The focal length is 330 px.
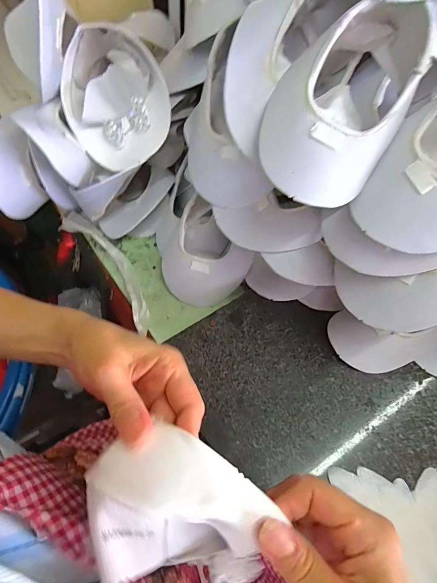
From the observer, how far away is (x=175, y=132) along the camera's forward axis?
445 millimetres

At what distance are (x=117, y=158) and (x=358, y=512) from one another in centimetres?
38.6

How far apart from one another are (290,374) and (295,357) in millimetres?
21

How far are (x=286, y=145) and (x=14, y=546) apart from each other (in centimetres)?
33.5

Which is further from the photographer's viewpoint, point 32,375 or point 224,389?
point 32,375

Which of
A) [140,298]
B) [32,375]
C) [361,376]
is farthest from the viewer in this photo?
[32,375]

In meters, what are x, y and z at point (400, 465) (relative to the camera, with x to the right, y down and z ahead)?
(0.178, 0.171, 0.326)

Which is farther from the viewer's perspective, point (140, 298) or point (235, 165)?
point (140, 298)

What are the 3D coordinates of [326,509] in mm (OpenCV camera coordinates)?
(60, 123, 183)

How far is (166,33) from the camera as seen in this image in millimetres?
544

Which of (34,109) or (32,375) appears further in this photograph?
(32,375)

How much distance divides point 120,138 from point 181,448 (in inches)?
13.05

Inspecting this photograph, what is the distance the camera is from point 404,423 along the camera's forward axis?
1.140 feet

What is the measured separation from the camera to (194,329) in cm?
38.6

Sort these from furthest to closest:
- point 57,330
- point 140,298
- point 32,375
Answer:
point 32,375
point 140,298
point 57,330

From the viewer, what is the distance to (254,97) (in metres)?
0.301

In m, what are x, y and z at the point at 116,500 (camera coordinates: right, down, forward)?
(-0.055, 0.112, 0.169)

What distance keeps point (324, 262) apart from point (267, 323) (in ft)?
0.314

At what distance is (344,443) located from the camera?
0.330 metres

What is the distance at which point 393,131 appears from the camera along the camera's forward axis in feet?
0.898

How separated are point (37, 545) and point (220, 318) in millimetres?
264

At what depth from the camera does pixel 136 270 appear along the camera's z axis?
0.449 meters

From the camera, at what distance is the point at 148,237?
0.480 metres
